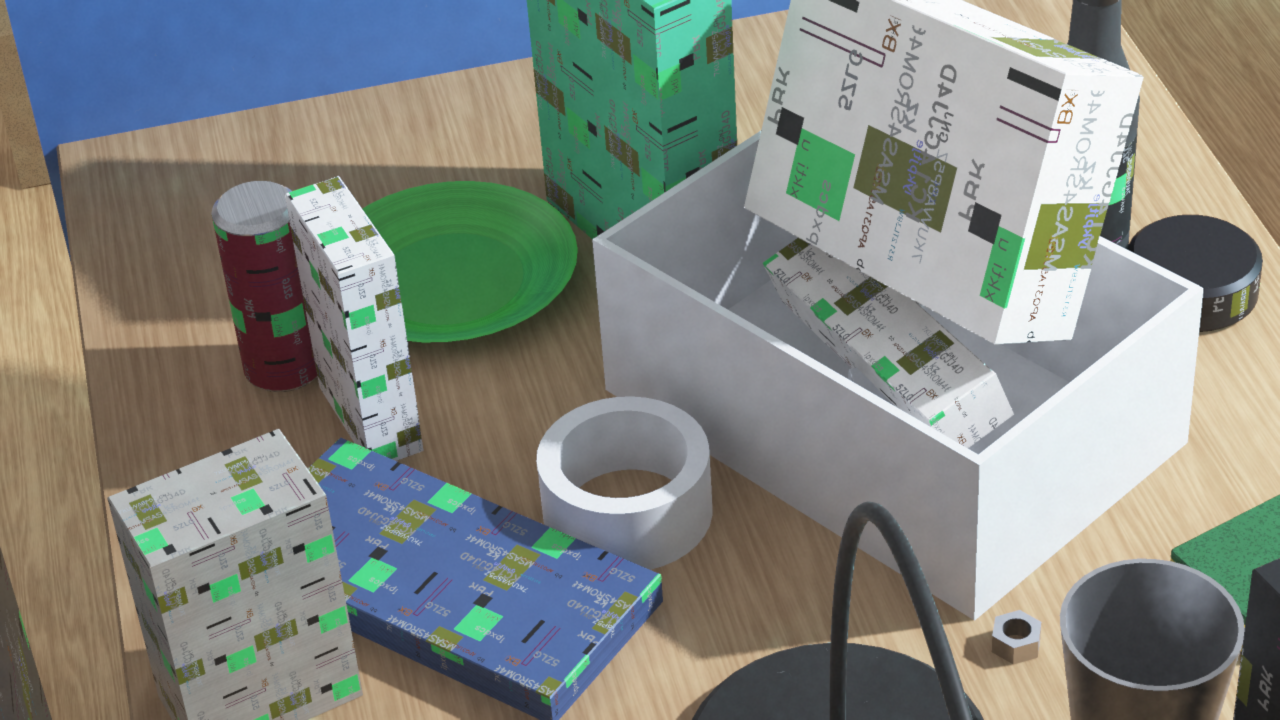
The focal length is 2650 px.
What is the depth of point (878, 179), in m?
1.544
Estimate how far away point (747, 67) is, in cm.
193.5
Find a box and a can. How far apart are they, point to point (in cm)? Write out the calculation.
Box: at (355, 319), depth ≈ 155.1 cm
Can: at (1206, 263), depth ≈ 167.7 cm
Difference across the image ≈ 52.6 cm
Depth difference = 167.7 - 155.1 = 12.6 cm
Straight-line distance = √(difference across the image² + depth difference²) = √(52.6² + 12.6²) = 54.1 cm
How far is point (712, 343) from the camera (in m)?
1.555
